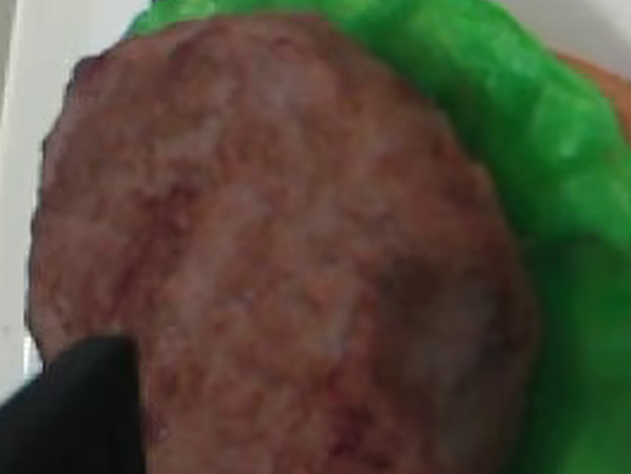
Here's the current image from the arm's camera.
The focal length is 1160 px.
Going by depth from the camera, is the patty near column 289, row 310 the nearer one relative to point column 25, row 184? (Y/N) Y.
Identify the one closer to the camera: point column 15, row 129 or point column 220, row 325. Point column 220, row 325.
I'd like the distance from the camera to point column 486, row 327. 14.9 cm.
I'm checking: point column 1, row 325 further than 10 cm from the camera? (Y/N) Y.
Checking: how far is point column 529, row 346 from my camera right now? 15.3 cm.
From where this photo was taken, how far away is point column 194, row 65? 16.6 cm.
